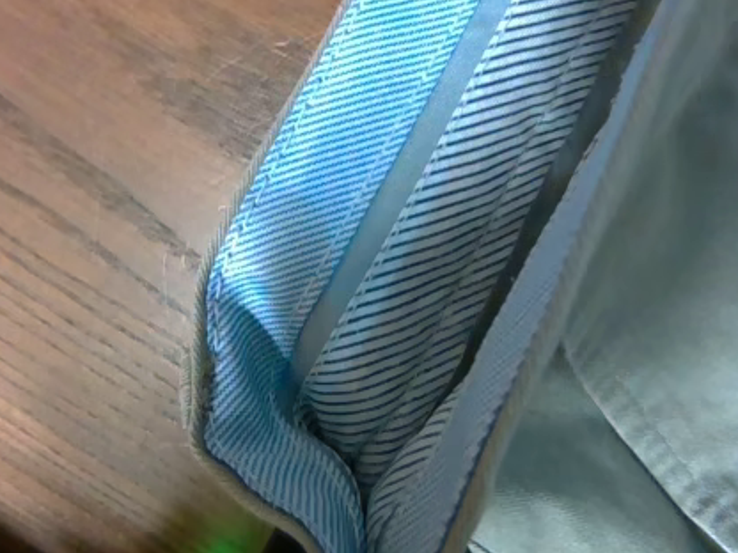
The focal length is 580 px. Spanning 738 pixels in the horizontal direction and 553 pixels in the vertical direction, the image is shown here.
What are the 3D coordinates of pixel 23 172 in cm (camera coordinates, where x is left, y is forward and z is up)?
(9.1, 15.1, 2.7)

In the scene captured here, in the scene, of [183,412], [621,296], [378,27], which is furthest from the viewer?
[183,412]

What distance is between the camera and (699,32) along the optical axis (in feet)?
0.390

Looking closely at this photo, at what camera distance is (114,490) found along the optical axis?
0.567 ft

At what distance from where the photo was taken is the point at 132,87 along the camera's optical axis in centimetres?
14.1

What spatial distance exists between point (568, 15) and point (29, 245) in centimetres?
14.6

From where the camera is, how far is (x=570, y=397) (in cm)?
14.6

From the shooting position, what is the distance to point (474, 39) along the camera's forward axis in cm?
11.5

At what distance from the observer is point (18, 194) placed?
15.2 centimetres

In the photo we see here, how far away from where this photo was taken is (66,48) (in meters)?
0.141

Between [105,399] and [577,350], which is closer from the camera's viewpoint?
[577,350]

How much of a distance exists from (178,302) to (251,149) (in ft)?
0.151

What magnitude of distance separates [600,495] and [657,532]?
0.062ft

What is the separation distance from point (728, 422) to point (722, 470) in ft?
0.044

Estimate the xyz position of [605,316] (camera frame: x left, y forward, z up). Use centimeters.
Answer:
(-5.7, 14.0, -1.0)

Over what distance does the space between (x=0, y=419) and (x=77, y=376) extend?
3.2cm

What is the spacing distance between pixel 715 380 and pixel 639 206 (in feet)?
0.157

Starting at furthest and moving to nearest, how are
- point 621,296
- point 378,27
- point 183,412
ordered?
point 183,412 → point 621,296 → point 378,27

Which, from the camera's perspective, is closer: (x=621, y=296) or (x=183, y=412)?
(x=621, y=296)

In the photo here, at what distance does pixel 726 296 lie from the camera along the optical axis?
0.136 meters

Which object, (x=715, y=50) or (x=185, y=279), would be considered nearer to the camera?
(x=715, y=50)

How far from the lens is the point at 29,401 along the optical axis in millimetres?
169

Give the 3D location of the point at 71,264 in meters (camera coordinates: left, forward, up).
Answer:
(0.081, 0.156, 0.003)
